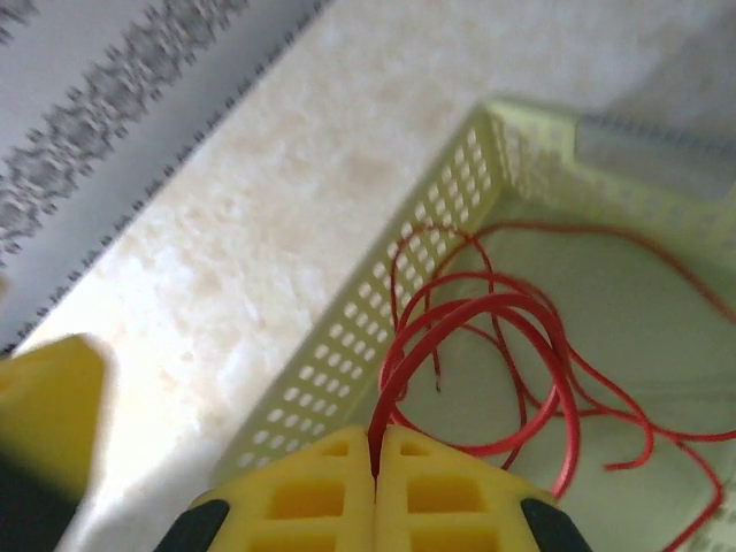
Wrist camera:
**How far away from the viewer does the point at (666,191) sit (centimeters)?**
It's roughly 25.0 cm from the lens.

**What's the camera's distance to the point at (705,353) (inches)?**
Close to 9.8 in.

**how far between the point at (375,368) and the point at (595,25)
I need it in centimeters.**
~33.5 cm

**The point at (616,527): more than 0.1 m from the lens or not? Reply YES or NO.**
YES.

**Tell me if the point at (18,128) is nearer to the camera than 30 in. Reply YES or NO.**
YES.

